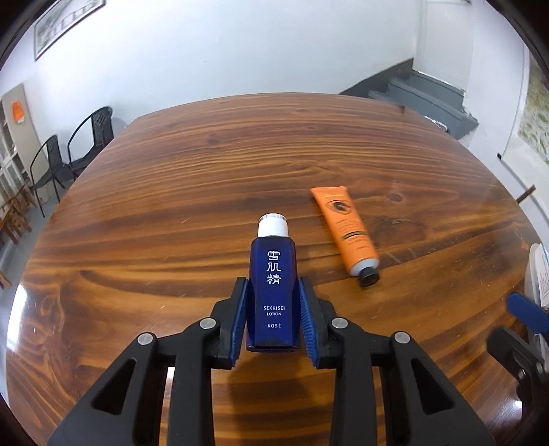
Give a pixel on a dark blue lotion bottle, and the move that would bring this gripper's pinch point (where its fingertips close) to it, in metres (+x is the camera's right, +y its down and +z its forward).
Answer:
(272, 281), offset (0.001, -0.006, -0.019)

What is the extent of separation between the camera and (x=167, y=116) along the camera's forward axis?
46.1 centimetres

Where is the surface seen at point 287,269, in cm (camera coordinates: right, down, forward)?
(1.0, 2.3, 11.6)

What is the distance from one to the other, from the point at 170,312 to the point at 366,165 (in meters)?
0.283

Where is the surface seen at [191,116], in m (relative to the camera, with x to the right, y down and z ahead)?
(-0.191, -0.275, 0.432)

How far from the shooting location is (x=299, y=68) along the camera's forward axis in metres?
1.347

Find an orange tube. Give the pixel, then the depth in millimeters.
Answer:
[344,226], 159 millimeters

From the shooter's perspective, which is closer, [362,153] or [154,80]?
[362,153]

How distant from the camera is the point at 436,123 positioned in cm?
93.5

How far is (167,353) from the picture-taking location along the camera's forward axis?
0.212 feet

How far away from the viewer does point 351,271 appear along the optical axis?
143 millimetres

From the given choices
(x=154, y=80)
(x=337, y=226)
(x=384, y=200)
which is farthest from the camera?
(x=154, y=80)

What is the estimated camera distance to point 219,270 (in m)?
0.159

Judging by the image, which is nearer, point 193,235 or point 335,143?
point 193,235

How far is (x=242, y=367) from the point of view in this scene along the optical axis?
11.1 cm

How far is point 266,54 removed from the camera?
124.6cm

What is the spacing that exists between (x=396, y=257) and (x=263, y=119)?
1.133 ft

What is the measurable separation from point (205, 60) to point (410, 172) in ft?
5.785

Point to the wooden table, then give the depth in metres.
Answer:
[172, 191], 0.230 metres

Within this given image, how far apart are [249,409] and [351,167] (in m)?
0.276
